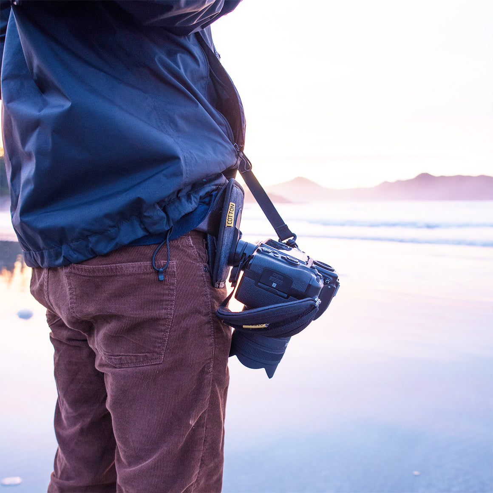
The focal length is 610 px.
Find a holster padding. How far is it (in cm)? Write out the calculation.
Location: (225, 230)
Edges: (215, 286), (233, 178)
Size in the image = sqrt((233 - 215)^2 + (286 - 178)^2) = 109 px
Physical size: about 15.8 cm
Distance = focal length * physical size / size in the image = 610 * 15.8 / 109 = 88.4 cm
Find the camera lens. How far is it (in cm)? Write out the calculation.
Location: (258, 350)
Edges: (231, 344), (282, 356)
Size in the image = sqrt((282 - 231)^2 + (356 - 344)^2) = 52 px
Physical size: about 8.0 cm
Distance = focal length * physical size / size in the image = 610 * 8.0 / 52 = 93.8 cm
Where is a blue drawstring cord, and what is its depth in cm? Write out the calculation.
Location: (167, 261)
Edges: (159, 280), (171, 226)
Size in the image = sqrt((171 - 159)^2 + (280 - 226)^2) = 55 px
Physical size: about 7.4 cm
Distance = focal length * physical size / size in the image = 610 * 7.4 / 55 = 82.1 cm
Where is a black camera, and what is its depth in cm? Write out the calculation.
Location: (274, 298)
Edges: (252, 367), (293, 241)
Size in the image = sqrt((293 - 252)^2 + (367 - 241)^2) = 133 px
Physical size: about 19.6 cm
Distance = focal length * physical size / size in the image = 610 * 19.6 / 133 = 89.9 cm
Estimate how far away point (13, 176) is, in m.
0.870
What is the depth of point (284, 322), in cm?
87.8
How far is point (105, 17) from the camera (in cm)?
80.0
